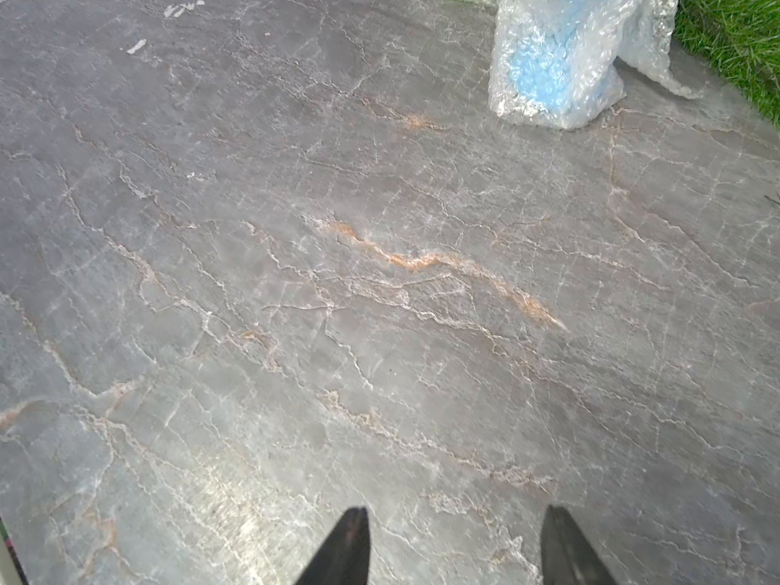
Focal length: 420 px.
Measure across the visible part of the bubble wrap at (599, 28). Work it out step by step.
Actual span ≈ 11.7 cm
Edge pixels: (496, 24), (672, 32)
Span in pixels = √((672 - 496)² + (32 - 24)²) = 176 px
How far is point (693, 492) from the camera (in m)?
0.222
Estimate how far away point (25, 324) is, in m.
0.280
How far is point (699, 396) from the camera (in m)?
0.240
